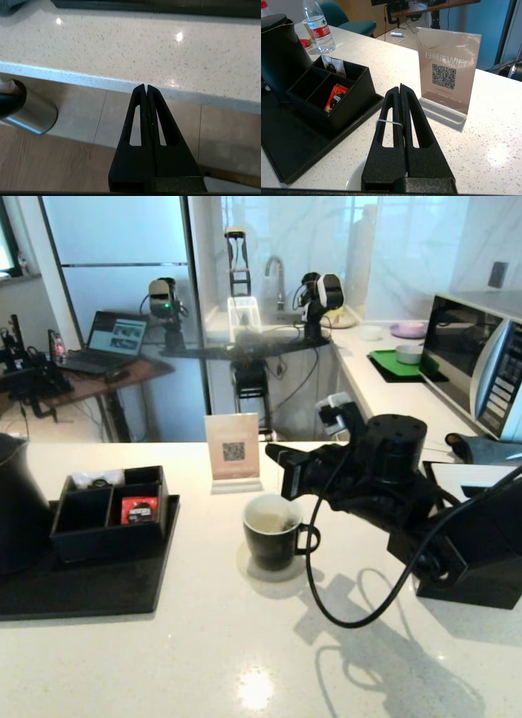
Query: Tell me the distance between the spot at (471, 62) and the black kettle @ (269, 46).
Result: 41.1 centimeters
Query: Determine the distance from the spot at (373, 18) to the spot at (439, 157).
Result: 280.7 centimeters
Query: How far does the black kettle @ (269, 46) lie from the point of view of this shot?
Result: 37.9 centimeters
Query: Looking at this photo, what's the depth of the spot at (471, 62)?
Result: 26.2 centimeters
Query: Which object, the spot at (439, 157) or the spot at (373, 18), has more distance to the camera?
Result: The spot at (373, 18)
